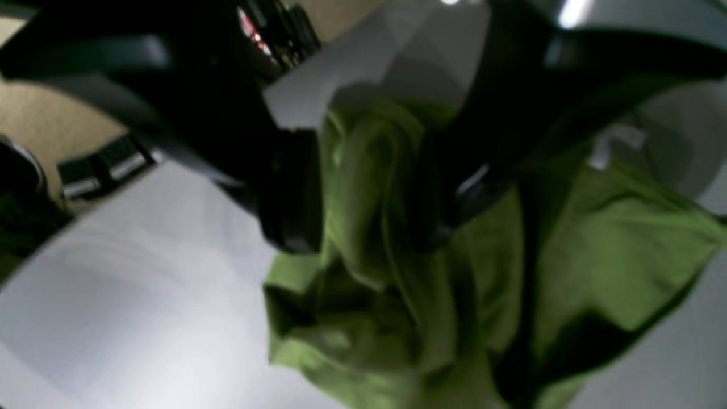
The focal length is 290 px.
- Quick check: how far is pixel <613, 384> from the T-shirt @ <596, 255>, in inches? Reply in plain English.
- Pixel <613, 384> and the T-shirt @ <596, 255> sit about 6 inches from each other.
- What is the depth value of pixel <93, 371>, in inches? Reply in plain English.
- The camera's distance to pixel <93, 371> comes out to 8 inches.
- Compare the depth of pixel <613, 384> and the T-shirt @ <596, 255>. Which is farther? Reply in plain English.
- When pixel <613, 384> and the T-shirt @ <596, 255> are compared by camera distance, the farther is pixel <613, 384>.
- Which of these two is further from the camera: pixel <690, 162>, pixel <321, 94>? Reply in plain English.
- Depth comparison of pixel <690, 162> and pixel <321, 94>: the farther is pixel <690, 162>.
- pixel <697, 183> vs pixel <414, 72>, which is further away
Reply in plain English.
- In terms of distance to the camera, between pixel <697, 183> and pixel <414, 72> the larger belongs to pixel <697, 183>.
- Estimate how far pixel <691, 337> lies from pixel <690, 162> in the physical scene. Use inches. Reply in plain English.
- The distance of pixel <690, 162> from pixel <691, 337> is about 6 inches.
